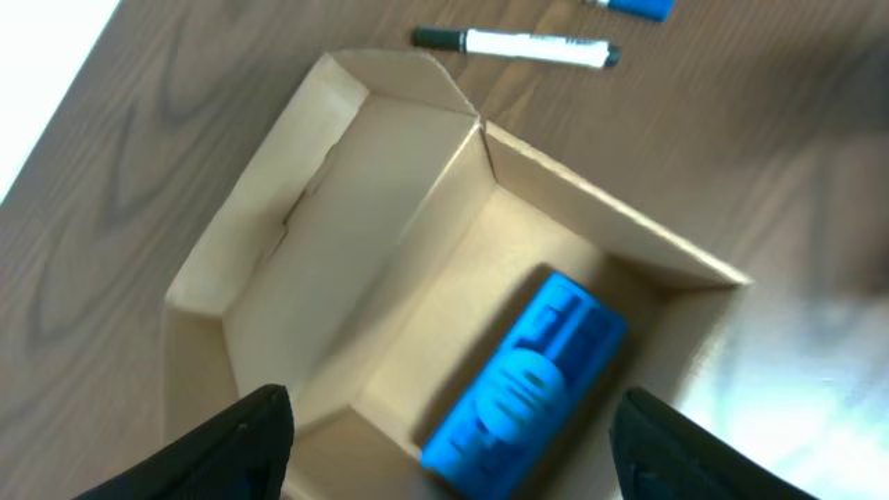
**Fingers closer to the blue case at x=489, y=442 or the black marker at x=588, y=53?**
the blue case

